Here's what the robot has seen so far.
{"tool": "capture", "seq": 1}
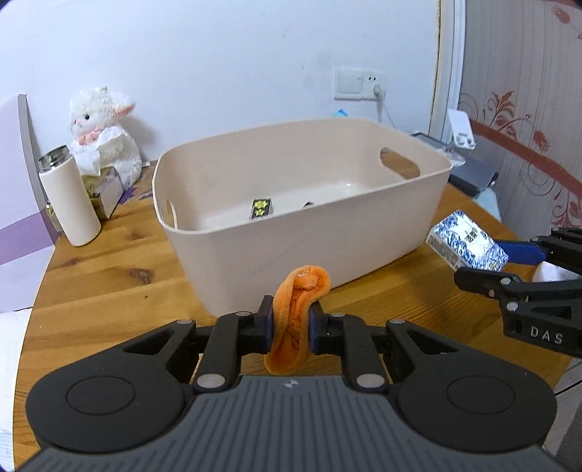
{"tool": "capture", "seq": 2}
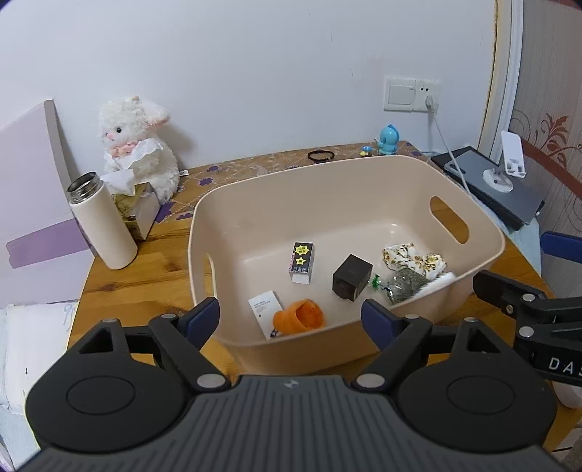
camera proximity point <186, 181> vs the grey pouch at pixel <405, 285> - the grey pouch at pixel <405, 285>
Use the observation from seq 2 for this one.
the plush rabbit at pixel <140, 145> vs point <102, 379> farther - the plush rabbit at pixel <140, 145>
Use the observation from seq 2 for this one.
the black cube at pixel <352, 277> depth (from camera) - 0.303 m
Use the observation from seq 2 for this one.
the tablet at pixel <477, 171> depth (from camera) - 0.606 m
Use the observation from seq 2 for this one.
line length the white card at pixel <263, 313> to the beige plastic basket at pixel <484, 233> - 0.265 m
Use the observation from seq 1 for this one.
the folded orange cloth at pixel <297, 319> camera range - 0.129 m
